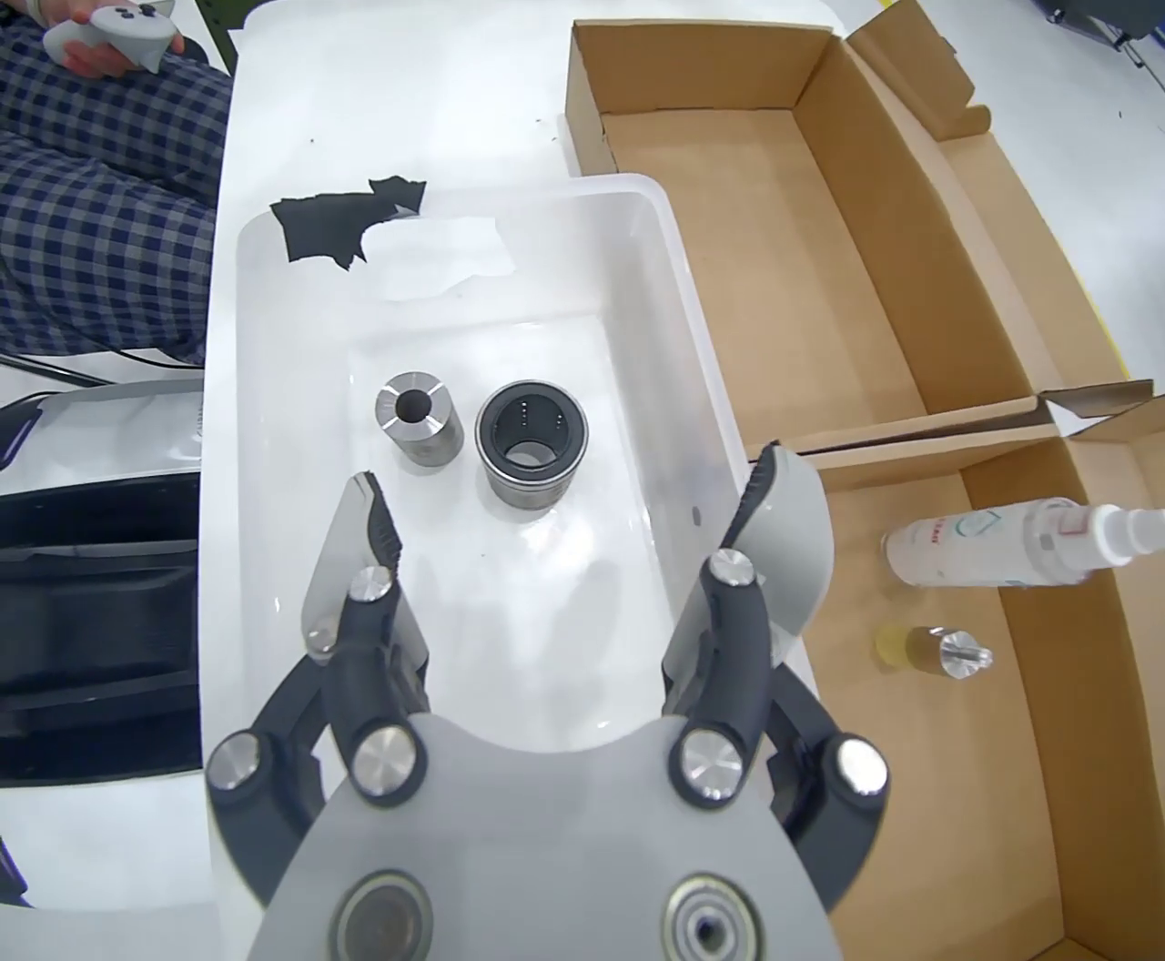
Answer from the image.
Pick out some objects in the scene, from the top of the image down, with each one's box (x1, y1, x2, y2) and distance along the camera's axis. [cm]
1. cardboard box: [566, 0, 1165, 961], 30.9 cm
2. white plastic bin: [238, 175, 747, 751], 24.0 cm
3. black tape: [271, 176, 427, 270], 19.2 cm
4. shiny metal cylindrical part: [375, 371, 464, 468], 22.5 cm
5. shiny metal cylindrical part: [475, 380, 589, 511], 23.3 cm

